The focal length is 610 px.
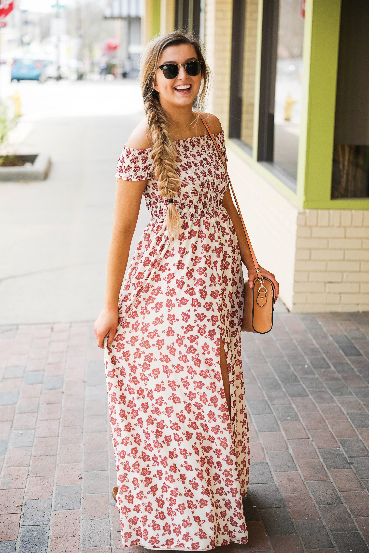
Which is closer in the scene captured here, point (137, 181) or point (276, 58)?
point (137, 181)

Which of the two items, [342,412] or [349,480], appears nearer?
[349,480]

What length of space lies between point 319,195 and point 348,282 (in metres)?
0.77

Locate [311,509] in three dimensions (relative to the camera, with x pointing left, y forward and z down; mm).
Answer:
(-575, 2771, 1055)

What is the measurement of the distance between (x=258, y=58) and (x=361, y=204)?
226cm

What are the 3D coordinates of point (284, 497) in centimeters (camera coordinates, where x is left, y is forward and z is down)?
(-47, 286, 103)

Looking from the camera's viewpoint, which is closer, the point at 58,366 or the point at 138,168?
the point at 138,168

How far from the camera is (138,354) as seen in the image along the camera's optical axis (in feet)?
7.78

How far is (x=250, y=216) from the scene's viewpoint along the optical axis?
6.43 m

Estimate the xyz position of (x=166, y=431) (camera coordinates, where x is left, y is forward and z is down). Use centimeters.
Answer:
(7, 238, 60)

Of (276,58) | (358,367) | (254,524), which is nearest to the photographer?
(254,524)

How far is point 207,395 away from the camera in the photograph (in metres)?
2.36

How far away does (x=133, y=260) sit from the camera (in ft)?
8.00

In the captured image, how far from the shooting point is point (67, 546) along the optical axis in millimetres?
2557

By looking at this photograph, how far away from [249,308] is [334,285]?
104 inches

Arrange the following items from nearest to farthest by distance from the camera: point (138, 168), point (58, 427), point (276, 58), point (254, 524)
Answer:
point (138, 168), point (254, 524), point (58, 427), point (276, 58)

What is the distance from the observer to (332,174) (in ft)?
15.8

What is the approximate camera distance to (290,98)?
612 centimetres

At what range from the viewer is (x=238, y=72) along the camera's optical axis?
26.3 feet

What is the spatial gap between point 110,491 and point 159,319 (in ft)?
3.43

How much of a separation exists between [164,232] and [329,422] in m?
1.76

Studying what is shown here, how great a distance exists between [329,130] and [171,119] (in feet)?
8.59

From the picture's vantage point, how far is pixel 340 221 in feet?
15.8
